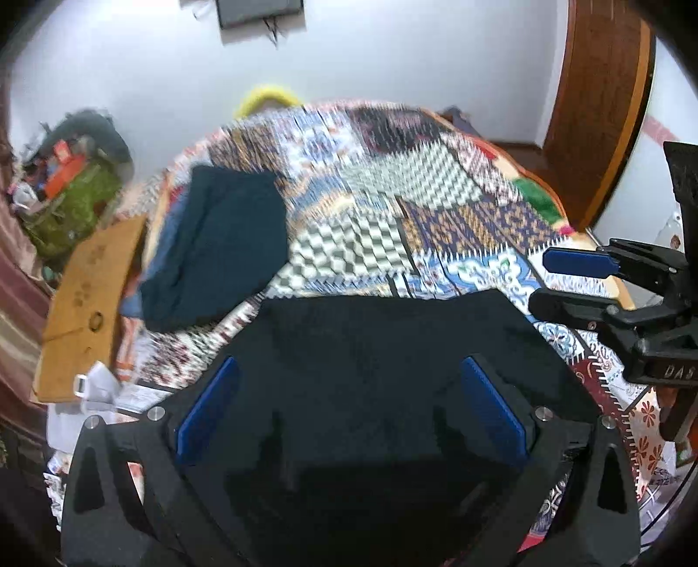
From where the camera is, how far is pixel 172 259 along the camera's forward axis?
1.189 feet

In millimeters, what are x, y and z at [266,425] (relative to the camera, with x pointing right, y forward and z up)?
(-63, 173, -108)

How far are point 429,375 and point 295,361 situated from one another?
10.8 centimetres

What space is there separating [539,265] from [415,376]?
0.272 m

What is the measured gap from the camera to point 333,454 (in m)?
0.154

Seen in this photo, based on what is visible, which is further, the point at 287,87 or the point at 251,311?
the point at 287,87

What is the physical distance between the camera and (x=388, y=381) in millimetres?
193

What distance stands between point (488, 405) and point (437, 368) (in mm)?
123

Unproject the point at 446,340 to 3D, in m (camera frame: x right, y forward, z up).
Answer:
(0.083, 0.218, -0.051)

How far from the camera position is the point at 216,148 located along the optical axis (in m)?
0.557

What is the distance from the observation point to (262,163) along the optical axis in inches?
22.40

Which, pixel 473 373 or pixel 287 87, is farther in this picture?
pixel 287 87

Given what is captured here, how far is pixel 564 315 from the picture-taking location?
104 mm

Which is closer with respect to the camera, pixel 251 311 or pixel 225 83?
pixel 251 311

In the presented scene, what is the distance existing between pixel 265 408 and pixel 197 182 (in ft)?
1.417

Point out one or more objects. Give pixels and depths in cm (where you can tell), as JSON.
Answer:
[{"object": "wooden door", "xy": [598, 109]}, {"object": "wooden board", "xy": [92, 297]}, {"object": "patchwork bedspread", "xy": [393, 205], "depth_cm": 39.1}, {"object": "folded dark teal garment", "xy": [218, 244], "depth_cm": 39.5}]

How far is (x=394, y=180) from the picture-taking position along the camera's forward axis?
47.4cm

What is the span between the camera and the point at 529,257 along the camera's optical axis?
33.1cm
